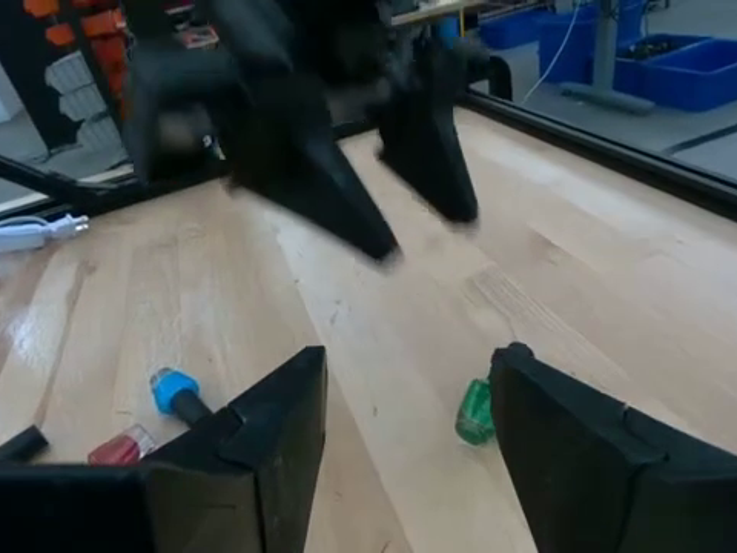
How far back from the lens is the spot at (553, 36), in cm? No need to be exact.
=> About 312 cm.
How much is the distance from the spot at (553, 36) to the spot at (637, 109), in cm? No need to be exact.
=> About 80 cm.
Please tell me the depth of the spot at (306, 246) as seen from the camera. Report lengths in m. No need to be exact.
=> About 0.44 m.
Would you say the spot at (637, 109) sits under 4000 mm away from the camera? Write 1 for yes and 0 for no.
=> 1
